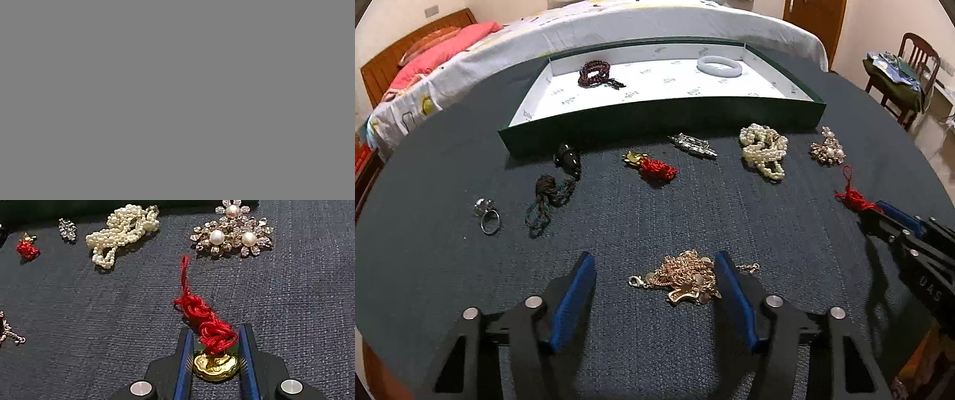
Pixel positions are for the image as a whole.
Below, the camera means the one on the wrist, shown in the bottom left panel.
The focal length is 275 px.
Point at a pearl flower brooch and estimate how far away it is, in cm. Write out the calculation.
Position in the image: (232, 234)
Endpoints: (193, 228), (272, 228)
Apparent span = 272 - 193 = 79 px
Actual span: about 5.3 cm
Distance = focal length * actual span / apparent span = 275 * 5.3 / 79 = 18.4 cm
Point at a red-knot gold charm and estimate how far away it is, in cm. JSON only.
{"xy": [213, 344], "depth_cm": 12.1}
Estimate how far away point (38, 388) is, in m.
0.118
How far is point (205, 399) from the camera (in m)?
0.112
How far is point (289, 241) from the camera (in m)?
0.178
